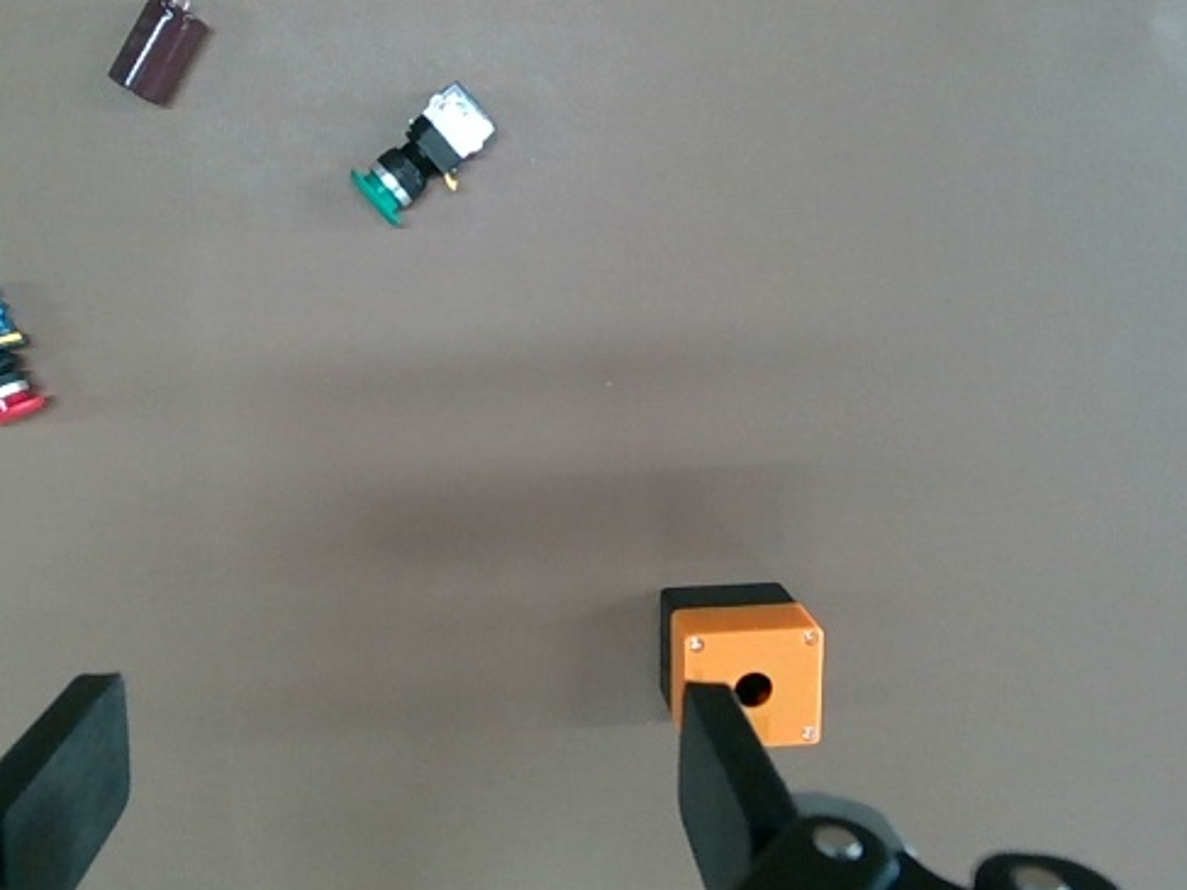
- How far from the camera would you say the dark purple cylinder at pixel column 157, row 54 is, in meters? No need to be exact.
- About 0.49 m
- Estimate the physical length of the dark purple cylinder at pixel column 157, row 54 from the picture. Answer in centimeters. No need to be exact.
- About 5 cm
